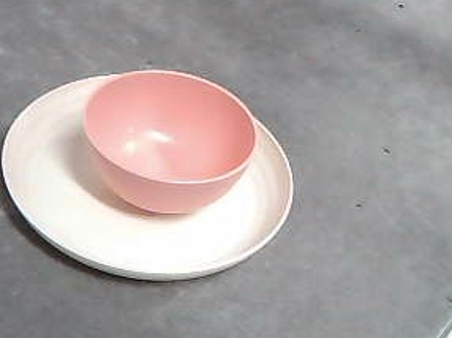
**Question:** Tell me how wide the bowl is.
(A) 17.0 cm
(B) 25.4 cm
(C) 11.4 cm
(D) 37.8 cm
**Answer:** (C)

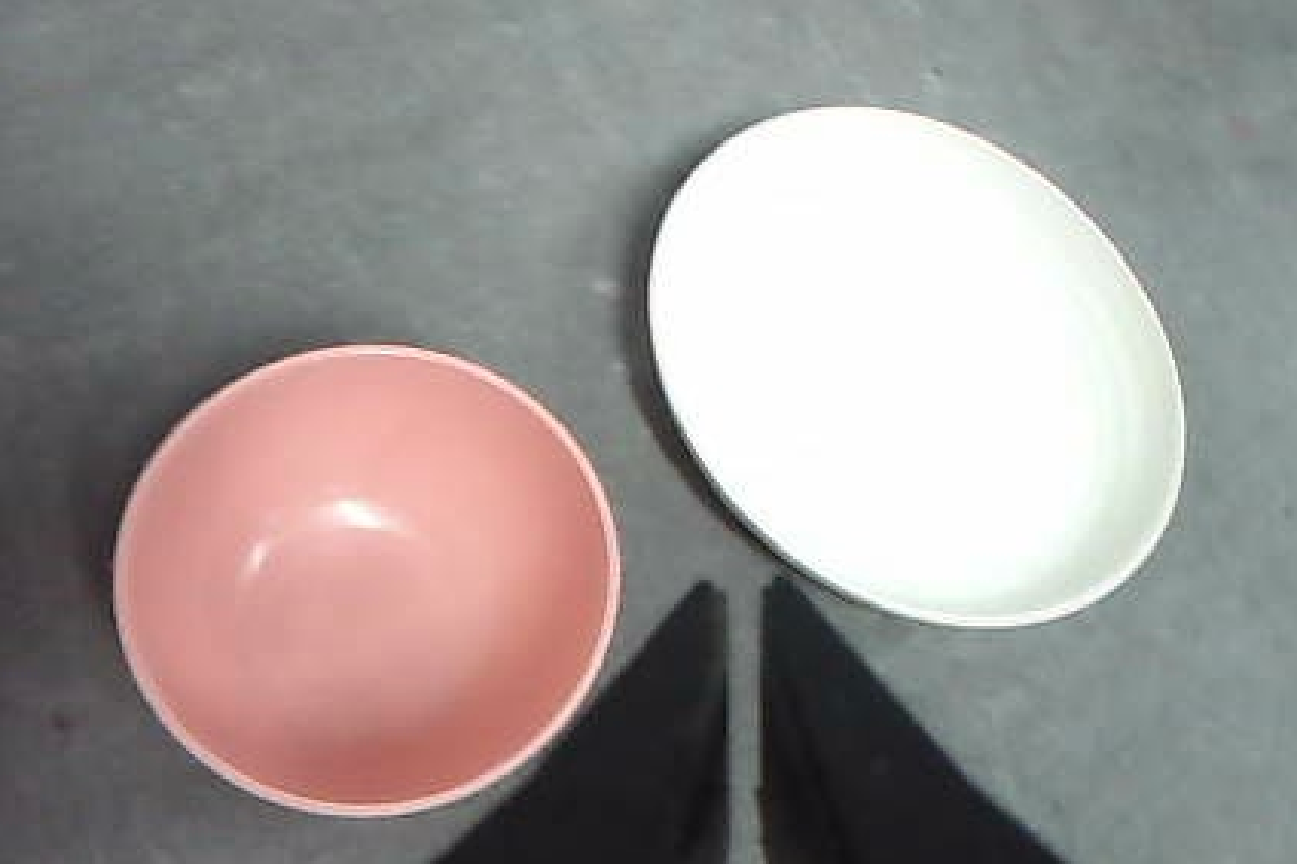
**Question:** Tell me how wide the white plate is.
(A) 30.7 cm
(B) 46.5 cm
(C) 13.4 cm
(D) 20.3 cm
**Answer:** (D)

